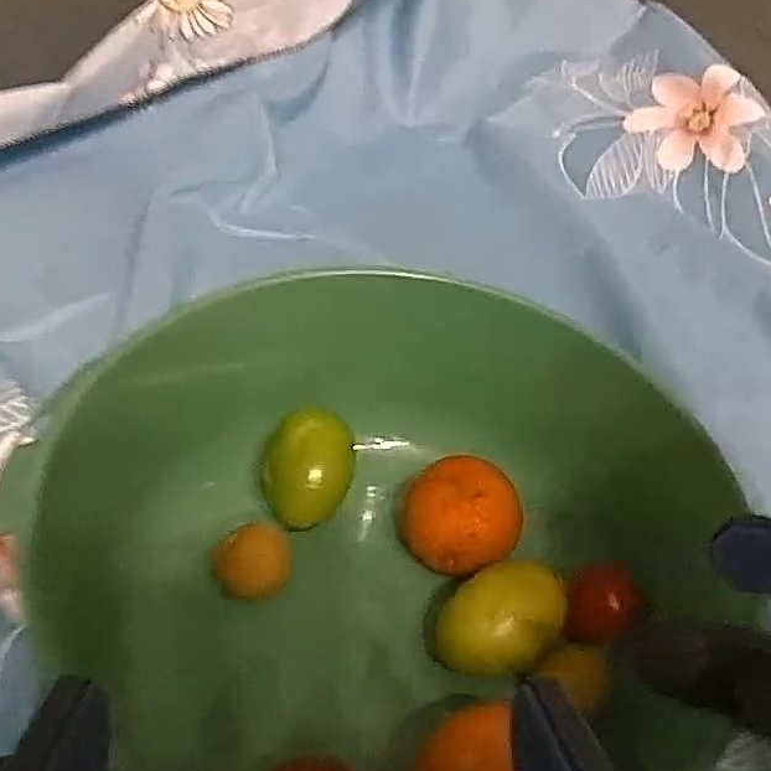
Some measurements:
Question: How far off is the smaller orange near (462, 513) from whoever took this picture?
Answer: 250 mm

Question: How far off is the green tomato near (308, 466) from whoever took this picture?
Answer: 268 mm

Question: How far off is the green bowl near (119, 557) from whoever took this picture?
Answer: 238 mm

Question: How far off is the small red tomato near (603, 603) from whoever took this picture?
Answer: 231 mm

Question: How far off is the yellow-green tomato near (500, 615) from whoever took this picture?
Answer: 228 mm

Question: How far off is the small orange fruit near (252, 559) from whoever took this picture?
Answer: 247 mm

